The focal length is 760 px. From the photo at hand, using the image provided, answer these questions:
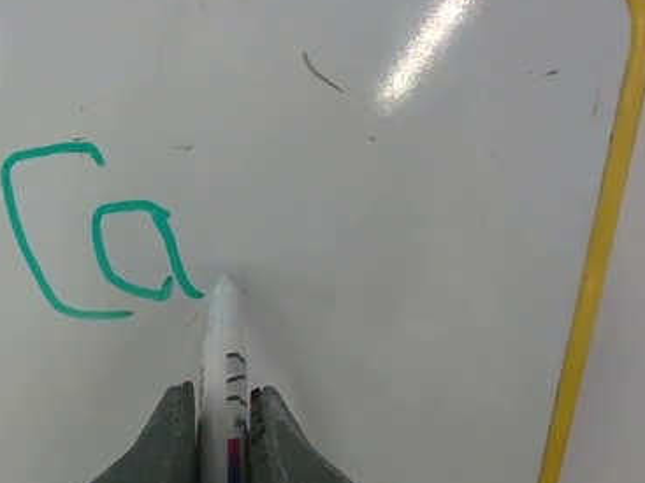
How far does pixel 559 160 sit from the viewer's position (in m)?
0.204

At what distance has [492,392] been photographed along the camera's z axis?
0.223 m

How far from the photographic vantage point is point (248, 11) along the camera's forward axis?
185 mm

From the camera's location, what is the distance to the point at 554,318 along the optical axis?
0.714 ft

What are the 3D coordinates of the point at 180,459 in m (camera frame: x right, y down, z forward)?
(-0.019, 0.030, 0.100)

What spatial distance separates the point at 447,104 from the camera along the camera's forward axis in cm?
19.7

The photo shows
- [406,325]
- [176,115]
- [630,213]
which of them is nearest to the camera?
[176,115]

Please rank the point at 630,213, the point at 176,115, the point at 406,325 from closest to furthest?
the point at 176,115, the point at 406,325, the point at 630,213

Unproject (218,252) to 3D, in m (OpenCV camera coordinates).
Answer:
(-0.028, 0.003, 0.201)

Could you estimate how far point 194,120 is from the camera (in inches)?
7.51

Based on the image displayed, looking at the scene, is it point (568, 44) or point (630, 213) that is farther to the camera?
point (630, 213)

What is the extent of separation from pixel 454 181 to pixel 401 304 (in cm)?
3.6

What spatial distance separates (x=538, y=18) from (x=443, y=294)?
72mm

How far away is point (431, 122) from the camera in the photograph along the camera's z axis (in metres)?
0.198

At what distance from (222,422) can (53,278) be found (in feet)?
0.292

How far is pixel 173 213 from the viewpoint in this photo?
0.197 metres

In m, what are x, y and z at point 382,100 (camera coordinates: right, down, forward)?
(0.014, -0.034, 0.195)

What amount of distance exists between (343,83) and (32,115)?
77 millimetres

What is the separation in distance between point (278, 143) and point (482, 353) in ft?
0.273

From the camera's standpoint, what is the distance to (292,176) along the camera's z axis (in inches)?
7.78

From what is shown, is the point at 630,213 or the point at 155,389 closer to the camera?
the point at 155,389

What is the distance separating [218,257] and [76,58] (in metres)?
0.061

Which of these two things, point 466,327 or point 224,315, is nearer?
point 224,315
